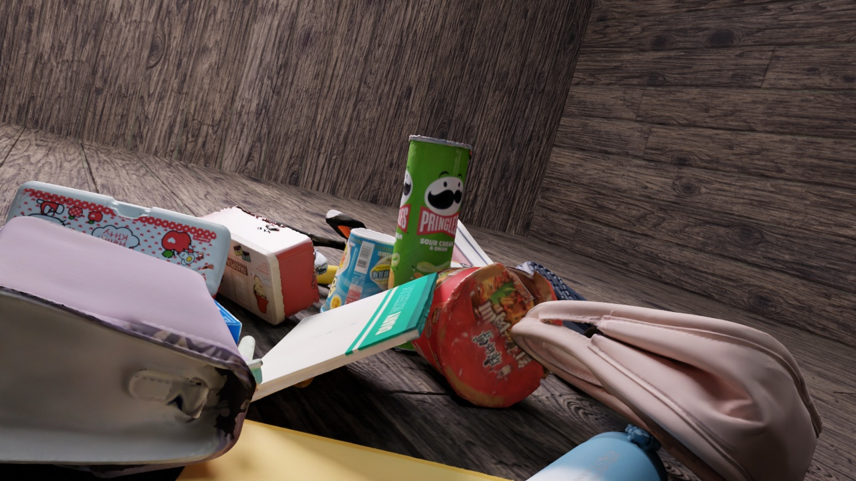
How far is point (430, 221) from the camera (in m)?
0.66
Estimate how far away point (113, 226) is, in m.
0.58
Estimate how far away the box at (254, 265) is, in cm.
70.2
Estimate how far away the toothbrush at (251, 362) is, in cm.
47.1
